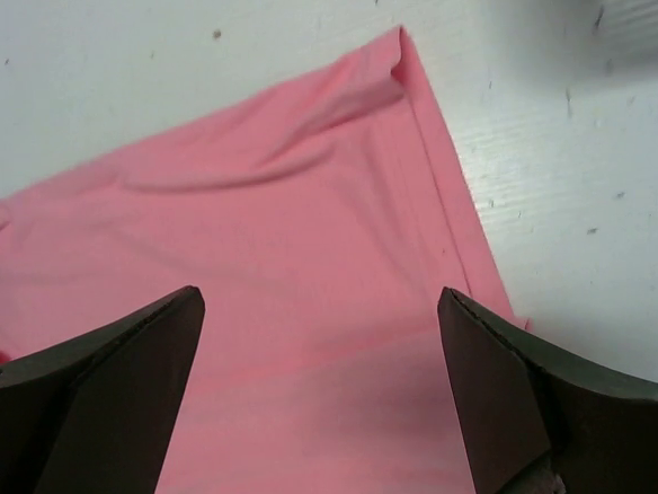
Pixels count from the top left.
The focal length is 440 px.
What's the distance between the spot at [560, 225] and the spot at [418, 176]? Give it in mm. Answer: 80 millimeters
From where this photo was taken, how far away is the spot at [418, 176]? Give it in mm. Answer: 255 millimeters
what depth is the spot at [257, 341] at
Give it in mm. Answer: 287 millimeters
